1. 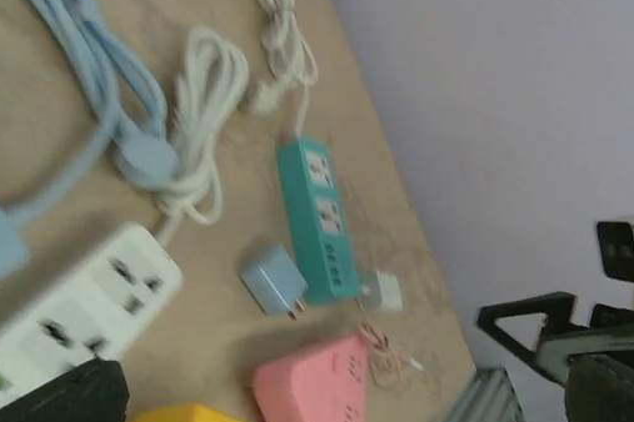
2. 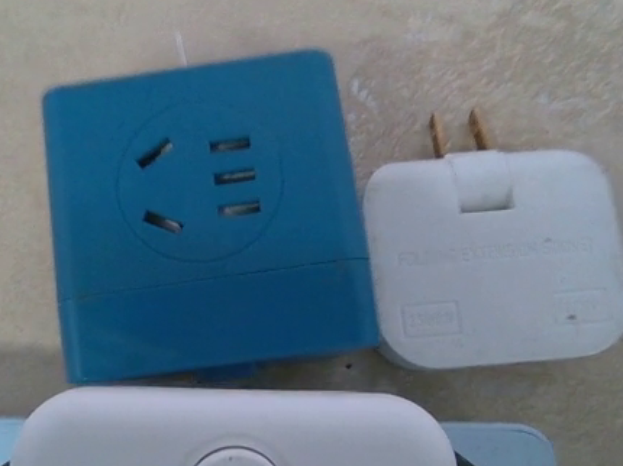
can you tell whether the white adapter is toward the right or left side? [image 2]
right
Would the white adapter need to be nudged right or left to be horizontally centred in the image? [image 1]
right
